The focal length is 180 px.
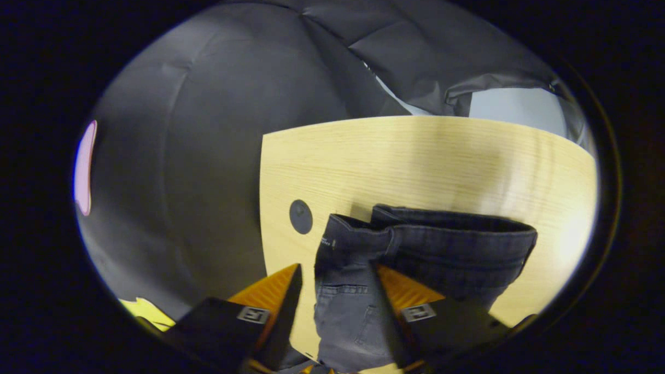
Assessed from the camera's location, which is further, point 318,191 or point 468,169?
point 318,191

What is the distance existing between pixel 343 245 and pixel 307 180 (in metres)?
0.128

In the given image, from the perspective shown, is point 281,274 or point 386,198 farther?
point 386,198

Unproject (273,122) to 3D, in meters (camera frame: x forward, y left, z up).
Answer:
(0.328, 0.123, 0.155)

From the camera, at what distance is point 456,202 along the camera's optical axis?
11.8 centimetres

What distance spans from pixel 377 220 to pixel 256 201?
277 mm

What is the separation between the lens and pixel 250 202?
33.6 cm

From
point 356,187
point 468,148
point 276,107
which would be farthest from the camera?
point 276,107

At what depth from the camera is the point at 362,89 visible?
1.522 ft

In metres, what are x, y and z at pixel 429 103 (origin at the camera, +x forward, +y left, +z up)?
(0.624, -0.440, 0.438)

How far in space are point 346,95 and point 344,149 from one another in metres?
0.295

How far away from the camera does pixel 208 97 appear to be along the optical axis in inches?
8.52

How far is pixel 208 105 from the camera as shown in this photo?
0.734 ft

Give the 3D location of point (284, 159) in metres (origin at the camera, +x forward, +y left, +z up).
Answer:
(0.281, 0.080, 0.052)

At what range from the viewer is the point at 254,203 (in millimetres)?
345

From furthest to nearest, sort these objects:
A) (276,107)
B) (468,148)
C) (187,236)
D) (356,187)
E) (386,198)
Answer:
(276,107), (187,236), (356,187), (386,198), (468,148)

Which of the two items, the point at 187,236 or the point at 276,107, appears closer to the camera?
the point at 187,236

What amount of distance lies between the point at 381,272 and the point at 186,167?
323mm

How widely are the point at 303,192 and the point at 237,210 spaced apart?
16.7 cm

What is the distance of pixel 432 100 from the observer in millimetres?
616

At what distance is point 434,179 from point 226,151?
328mm

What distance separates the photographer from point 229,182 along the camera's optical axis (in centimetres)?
29.3

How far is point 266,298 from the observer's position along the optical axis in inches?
3.15
